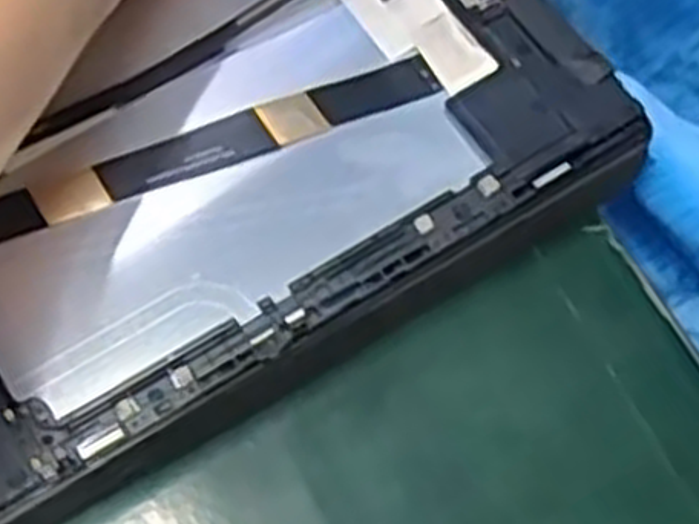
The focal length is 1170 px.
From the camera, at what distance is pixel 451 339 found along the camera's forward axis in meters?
0.32

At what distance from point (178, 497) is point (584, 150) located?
0.465 ft

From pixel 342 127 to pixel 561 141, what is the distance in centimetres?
5.9

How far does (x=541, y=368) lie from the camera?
31.6 centimetres

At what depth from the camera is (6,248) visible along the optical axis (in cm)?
30.6

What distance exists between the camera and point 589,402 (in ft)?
1.02

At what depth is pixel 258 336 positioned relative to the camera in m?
0.30

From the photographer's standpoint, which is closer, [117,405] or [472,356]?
[117,405]

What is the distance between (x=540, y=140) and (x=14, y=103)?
0.14 metres

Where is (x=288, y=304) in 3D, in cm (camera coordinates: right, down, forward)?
(-1.6, 1.1, 30.0)

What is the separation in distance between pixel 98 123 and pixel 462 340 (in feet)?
0.39

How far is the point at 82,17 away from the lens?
29.4cm

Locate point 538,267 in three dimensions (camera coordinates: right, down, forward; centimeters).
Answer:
(5.3, 0.2, 33.2)

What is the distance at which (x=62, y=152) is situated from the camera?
321 mm

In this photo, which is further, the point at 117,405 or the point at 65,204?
the point at 65,204

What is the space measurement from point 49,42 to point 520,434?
0.511ft

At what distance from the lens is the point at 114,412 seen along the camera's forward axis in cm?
28.5

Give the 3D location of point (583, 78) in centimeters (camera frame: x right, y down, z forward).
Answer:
(6.4, -5.0, 32.5)

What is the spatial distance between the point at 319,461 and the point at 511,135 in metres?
0.10

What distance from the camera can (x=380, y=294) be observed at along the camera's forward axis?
0.30 m
